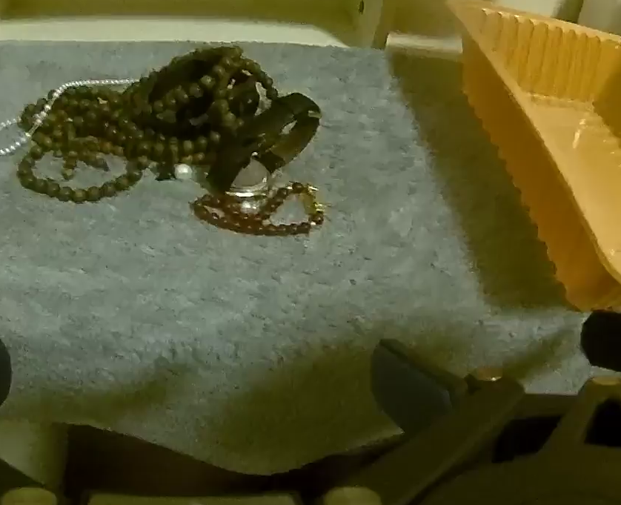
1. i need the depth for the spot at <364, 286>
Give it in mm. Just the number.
270
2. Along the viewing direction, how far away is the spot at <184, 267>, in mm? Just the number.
257
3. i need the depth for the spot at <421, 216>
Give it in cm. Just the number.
31.0
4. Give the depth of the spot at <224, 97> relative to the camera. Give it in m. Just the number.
0.285
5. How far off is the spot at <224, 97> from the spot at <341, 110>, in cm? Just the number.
10.4
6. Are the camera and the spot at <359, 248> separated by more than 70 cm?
no
